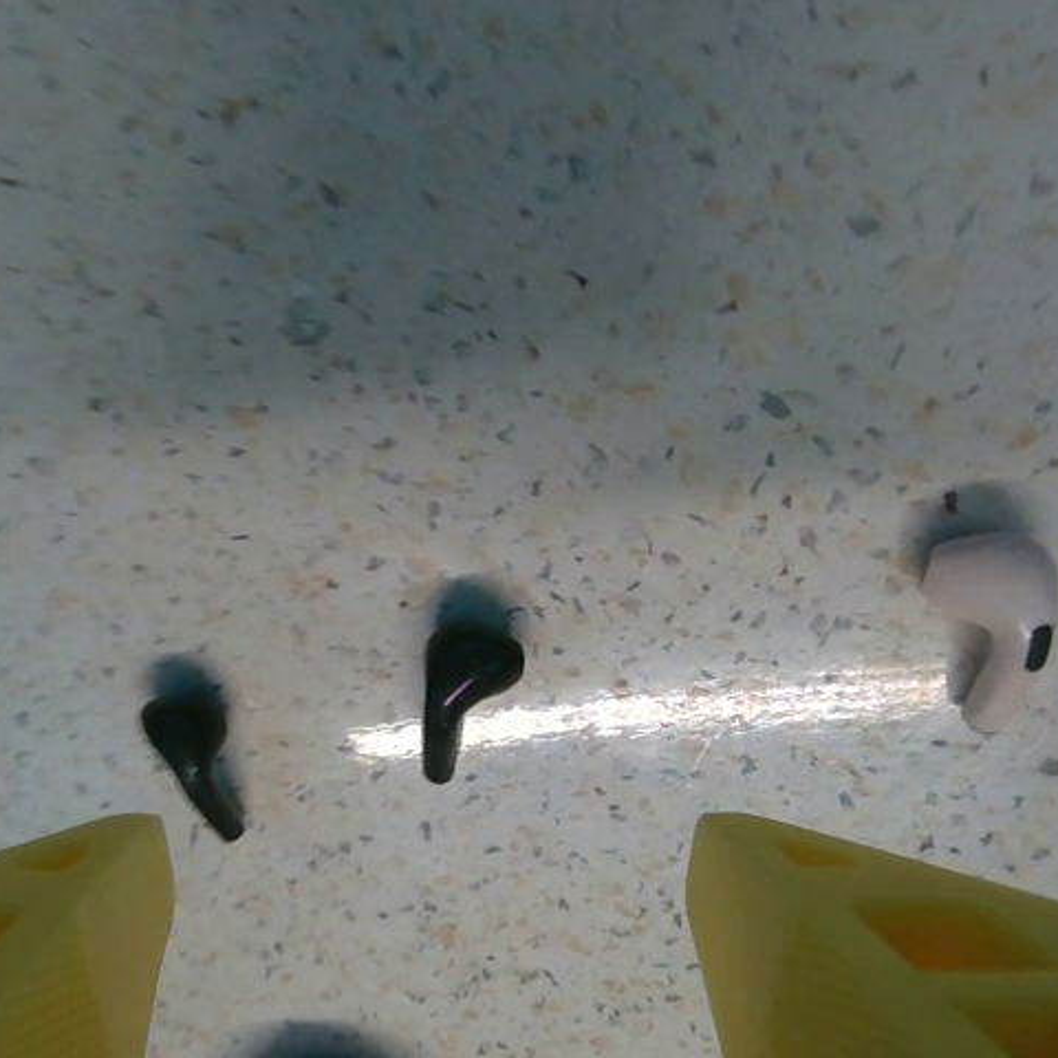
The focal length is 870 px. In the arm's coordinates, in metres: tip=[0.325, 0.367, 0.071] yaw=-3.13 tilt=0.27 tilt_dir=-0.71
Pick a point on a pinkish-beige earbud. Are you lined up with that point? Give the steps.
Pinkish-beige earbud: pixel (990, 618)
Spot straight below the gripper: (487, 670)
Offset right in the picture: about 0.071 m
Offset up in the picture: about 0.013 m
Picture right, in the arm's axes = (cos(yaw), sin(yaw)) = (cos(-3.13), sin(-3.13)) = (-1.000, -0.012)
Picture up, in the arm's axes = (-sin(yaw), cos(yaw)) = (0.012, -1.000)
Move = offset right * picture right + offset up * picture up = 0.071 * (-1.000, -0.012) + 0.013 * (0.012, -1.000) = (-0.071, -0.014) m
New position = tip + move = (0.325, 0.367) + (-0.071, -0.014) = (0.254, 0.353) m
Distance to move = sqrt((-0.071)^2 + (-0.014)^2) = 0.072 m
Lined up (within 0.02 m)? 0.072 >= 0.02, so no
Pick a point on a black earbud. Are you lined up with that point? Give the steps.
Black earbud: pixel (463, 679)
Spot straight below the gripper: (487, 670)
Offset right in the picture: about -0.004 m
Offset up in the picture: about -0.001 m
Picture right, in the arm's axes = (cos(yaw), sin(yaw)) = (cos(-3.13), sin(-3.13)) = (-1.000, -0.012)
Picture up, in the arm's axes = (-sin(yaw), cos(yaw)) = (0.012, -1.000)
Move = offset right * picture right + offset up * picture up = -0.004 * (-1.000, -0.012) + (-0.001) * (0.012, -1.000) = (0.004, 0.001) m
New position = tip + move = (0.325, 0.367) + (0.004, 0.001) = (0.329, 0.368) m
Distance to move = sqrt(0.004^2 + 0.001^2) = 0.004 m
Lined up (within 0.02 m)? 0.004 < 0.02, so yes
